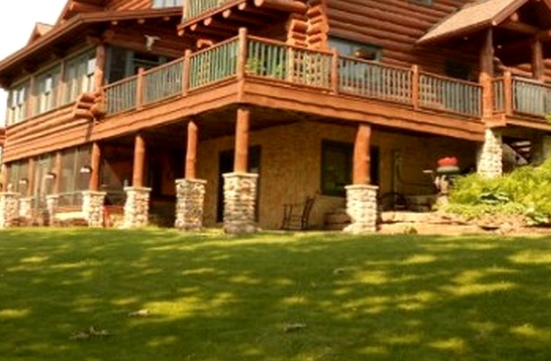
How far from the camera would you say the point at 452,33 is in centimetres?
2379

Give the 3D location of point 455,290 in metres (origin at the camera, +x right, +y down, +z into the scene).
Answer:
(2.12, 1.29, 9.55)

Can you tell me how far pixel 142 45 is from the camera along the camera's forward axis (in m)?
26.5

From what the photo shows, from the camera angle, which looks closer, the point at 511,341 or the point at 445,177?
the point at 511,341

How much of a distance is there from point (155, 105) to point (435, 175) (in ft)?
30.5

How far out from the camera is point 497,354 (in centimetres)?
719

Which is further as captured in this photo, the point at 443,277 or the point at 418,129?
the point at 418,129

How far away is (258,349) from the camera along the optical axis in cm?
759

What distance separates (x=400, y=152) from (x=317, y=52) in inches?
243

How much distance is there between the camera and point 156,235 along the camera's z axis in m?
17.4

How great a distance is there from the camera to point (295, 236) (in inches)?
670

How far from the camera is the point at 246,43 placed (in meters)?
19.0

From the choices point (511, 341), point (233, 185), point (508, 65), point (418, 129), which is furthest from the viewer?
point (508, 65)

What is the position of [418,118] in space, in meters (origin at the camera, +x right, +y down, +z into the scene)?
(4.00, -1.76, 22.03)

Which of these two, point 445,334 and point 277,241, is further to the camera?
point 277,241

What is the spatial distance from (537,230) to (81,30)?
16188 millimetres

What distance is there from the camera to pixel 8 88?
114ft

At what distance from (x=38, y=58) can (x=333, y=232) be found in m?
18.0

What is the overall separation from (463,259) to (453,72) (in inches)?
623

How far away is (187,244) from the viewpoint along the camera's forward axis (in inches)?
592

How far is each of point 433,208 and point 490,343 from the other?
14.3 m

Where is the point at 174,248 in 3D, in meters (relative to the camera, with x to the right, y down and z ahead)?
(-1.90, 1.27, 14.44)

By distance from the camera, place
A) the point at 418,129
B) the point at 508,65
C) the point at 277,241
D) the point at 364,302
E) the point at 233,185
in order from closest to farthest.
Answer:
the point at 364,302 < the point at 277,241 < the point at 233,185 < the point at 418,129 < the point at 508,65
